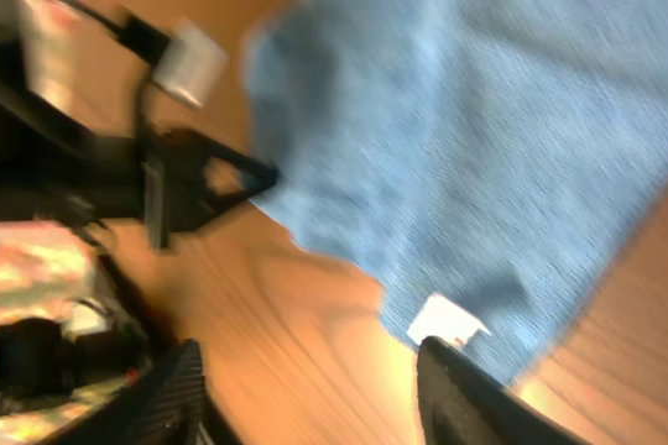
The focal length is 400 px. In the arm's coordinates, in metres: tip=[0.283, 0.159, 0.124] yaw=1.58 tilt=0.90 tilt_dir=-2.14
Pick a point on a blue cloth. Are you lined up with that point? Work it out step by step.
Blue cloth: at (478, 129)
Where the gripper would land if it went straight down: (517, 299)
Error right in the image ≈ -0.016 m
Error up in the image ≈ 0.083 m
Image right, in the arm's axes = (cos(yaw), sin(yaw)) = (cos(1.58), sin(1.58)) = (-0.009, 1.000)
Image up, in the arm's axes = (-sin(yaw), cos(yaw)) = (-1.000, -0.009)
Move = error right × image right + error up × image up = -0.016 × (-0.009, 1.000) + 0.083 × (-1.000, -0.009) = (-0.083, -0.017) m
New position = tip + move = (0.283, 0.159) + (-0.083, -0.017) = (0.200, 0.142) m
Length of the move = √((-0.083)² + (-0.017)²) = 0.085 m
Lined up (within 0.02 m)? 0.085 ≥ 0.02, so no
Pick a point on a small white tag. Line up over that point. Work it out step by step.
Small white tag: at (445, 322)
Where the gripper would land if it went straight down: (517, 299)
Error right in the image ≈ -0.035 m
Error up in the image ≈ -0.017 m
Image right, in the arm's axes = (cos(yaw), sin(yaw)) = (cos(1.58), sin(1.58)) = (-0.009, 1.000)
Image up, in the arm's axes = (-sin(yaw), cos(yaw)) = (-1.000, -0.009)
Move = error right × image right + error up × image up = -0.035 × (-0.009, 1.000) + (-0.017) × (-1.000, -0.009) = (0.017, -0.035) m
New position = tip + move = (0.283, 0.159) + (0.017, -0.035) = (0.300, 0.124) m
Length of the move = √(0.017² + (-0.035)²) = 0.039 m
Lined up already (within 0.02 m)? 0.039 ≥ 0.02, so no
